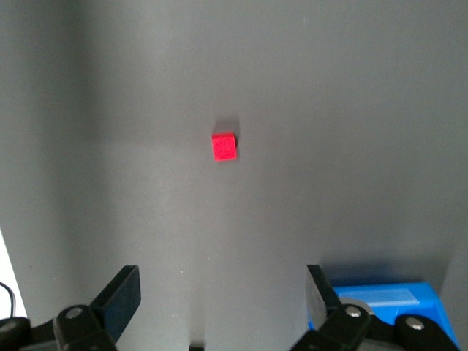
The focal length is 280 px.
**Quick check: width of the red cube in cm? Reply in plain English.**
Around 3.6 cm across.

